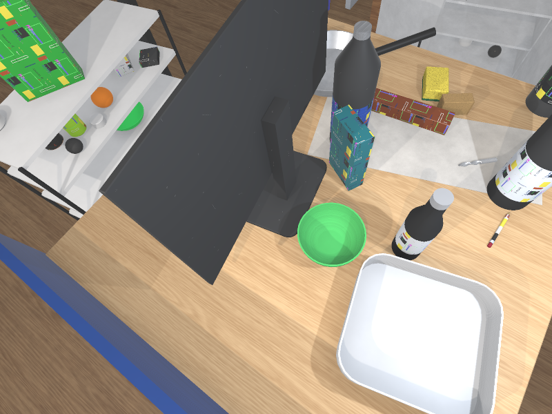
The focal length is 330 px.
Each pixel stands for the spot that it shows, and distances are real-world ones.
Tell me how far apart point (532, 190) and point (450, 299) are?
0.872 ft

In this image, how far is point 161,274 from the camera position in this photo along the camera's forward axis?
0.742 meters

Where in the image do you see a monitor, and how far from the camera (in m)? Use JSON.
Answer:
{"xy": [230, 137], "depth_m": 0.471}

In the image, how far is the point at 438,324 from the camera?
638mm

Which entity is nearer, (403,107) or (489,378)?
(489,378)

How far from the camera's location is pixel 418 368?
609mm

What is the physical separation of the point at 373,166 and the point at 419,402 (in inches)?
19.50

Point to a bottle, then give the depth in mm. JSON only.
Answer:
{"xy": [421, 225], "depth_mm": 566}

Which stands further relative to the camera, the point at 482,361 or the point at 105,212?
the point at 105,212

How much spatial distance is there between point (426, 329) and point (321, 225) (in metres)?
0.288

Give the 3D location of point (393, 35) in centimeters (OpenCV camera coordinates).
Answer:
(64.3, -93.8, 182.1)

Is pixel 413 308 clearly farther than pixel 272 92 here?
Yes

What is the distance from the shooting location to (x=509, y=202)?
2.311 feet

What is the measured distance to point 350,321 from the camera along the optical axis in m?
0.657

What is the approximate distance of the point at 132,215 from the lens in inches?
13.14

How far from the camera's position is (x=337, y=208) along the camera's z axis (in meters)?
0.723

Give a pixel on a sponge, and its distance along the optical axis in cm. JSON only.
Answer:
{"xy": [435, 83], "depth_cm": 85.7}

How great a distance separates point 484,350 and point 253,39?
0.654 metres

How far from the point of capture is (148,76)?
1371 mm

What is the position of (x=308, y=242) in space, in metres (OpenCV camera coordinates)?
(0.072, 0.078, 0.726)
